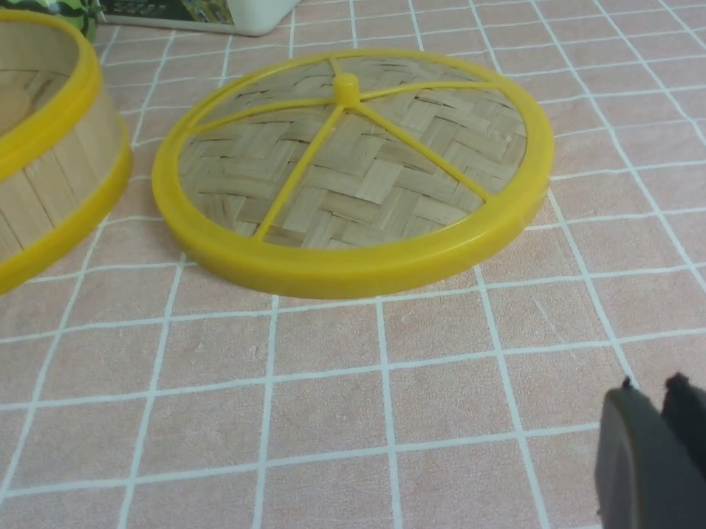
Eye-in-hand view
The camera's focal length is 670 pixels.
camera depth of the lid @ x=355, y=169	13.3 inches
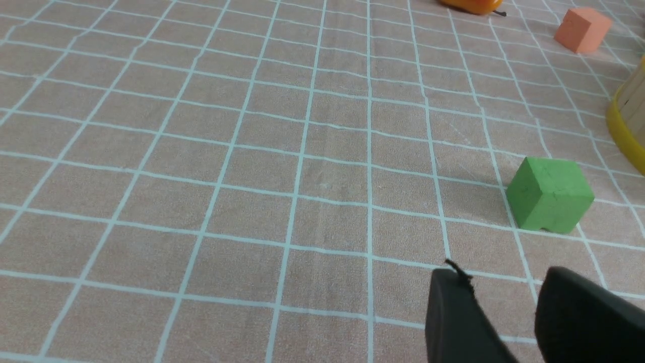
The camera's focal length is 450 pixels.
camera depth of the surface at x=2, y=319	8.6 inches
